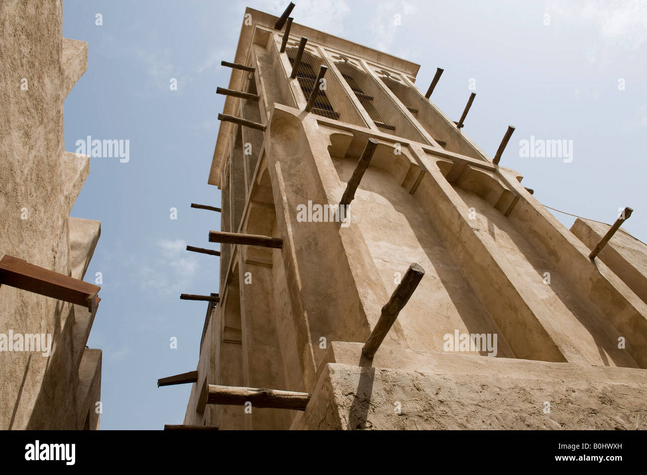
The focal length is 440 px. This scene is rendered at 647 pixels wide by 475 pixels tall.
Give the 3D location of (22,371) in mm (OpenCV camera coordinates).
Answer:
(-2831, 1260, 4160)

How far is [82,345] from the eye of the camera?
665 cm

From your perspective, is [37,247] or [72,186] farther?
[72,186]

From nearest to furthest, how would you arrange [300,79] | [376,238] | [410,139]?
[376,238], [410,139], [300,79]

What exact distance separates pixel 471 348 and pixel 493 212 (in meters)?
4.08

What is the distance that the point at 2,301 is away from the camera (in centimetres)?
352

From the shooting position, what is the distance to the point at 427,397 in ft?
10.4

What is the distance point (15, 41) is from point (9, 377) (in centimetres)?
280

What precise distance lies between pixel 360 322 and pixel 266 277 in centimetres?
473

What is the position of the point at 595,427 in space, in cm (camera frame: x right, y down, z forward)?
(209, 146, 339)

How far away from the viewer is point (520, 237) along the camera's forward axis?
8.27 meters

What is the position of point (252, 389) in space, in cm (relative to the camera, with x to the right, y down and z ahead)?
(-56, 119, 346)

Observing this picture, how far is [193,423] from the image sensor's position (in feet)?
41.8

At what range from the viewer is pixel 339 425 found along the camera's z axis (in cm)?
278

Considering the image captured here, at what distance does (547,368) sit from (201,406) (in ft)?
34.1

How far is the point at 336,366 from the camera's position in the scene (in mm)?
3137

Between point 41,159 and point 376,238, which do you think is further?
point 376,238

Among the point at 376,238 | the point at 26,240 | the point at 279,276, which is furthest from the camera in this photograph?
the point at 279,276

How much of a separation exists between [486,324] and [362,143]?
4.34m

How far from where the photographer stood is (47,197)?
4.39m

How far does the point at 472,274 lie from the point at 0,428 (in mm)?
5661

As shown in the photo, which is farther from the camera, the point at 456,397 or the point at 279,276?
the point at 279,276
